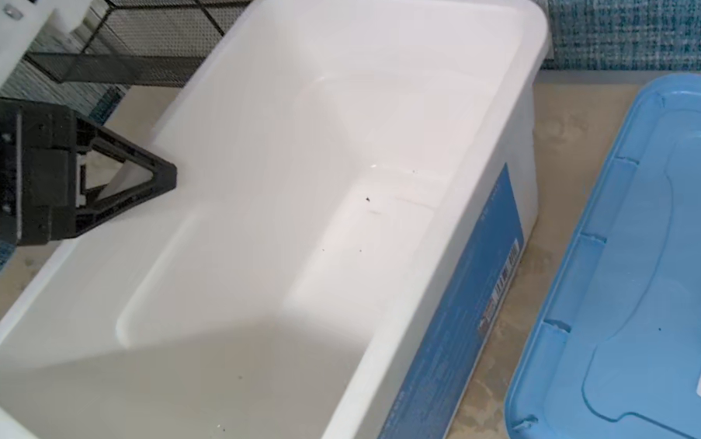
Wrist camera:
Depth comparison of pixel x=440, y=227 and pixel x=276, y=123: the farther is pixel x=276, y=123.
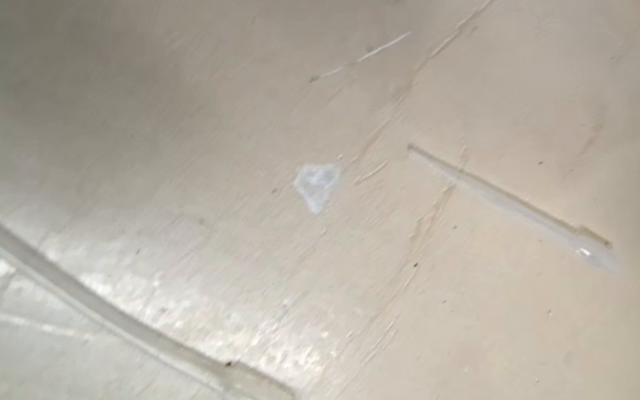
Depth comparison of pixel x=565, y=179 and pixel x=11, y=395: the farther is pixel x=565, y=179.
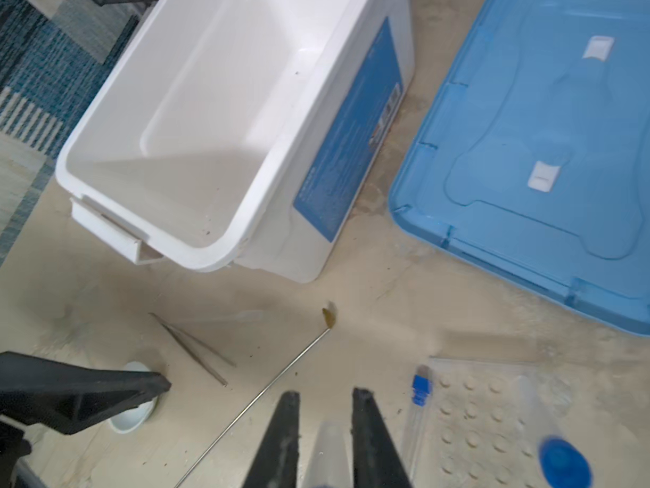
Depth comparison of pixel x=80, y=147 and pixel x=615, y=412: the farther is pixel x=80, y=147.
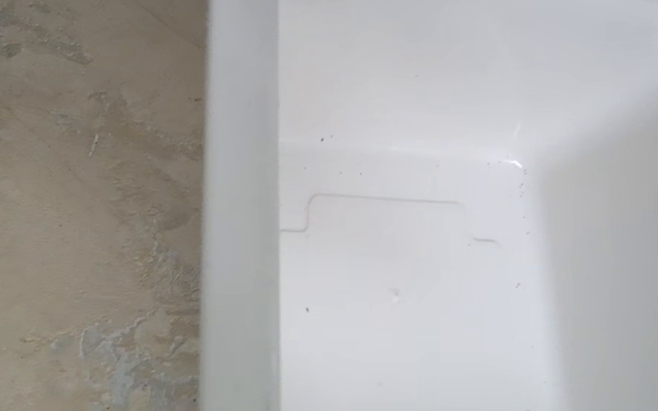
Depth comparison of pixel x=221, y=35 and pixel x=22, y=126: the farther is pixel x=22, y=126.
